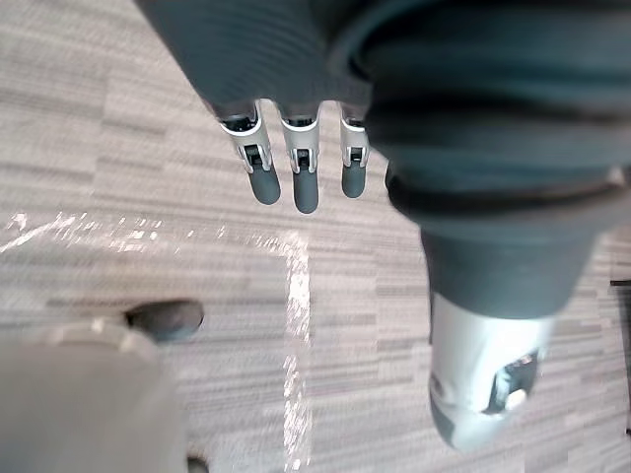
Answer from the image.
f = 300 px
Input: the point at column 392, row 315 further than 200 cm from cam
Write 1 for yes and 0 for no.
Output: 0
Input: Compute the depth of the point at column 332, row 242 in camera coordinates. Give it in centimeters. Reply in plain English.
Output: From the viewpoint of this photo, the point at column 332, row 242 is 63 cm away.
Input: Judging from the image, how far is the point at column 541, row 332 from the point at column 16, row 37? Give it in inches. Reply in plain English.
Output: The 3D distance between the point at column 541, row 332 and the point at column 16, row 37 comes to 29 in.
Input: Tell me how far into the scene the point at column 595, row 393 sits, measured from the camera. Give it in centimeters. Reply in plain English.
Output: The depth of the point at column 595, row 393 is 103 cm.
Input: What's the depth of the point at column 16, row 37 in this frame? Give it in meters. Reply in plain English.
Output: The z-distance from the camera to the point at column 16, row 37 is 0.45 m.
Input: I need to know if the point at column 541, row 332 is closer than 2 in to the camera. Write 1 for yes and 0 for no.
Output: 0
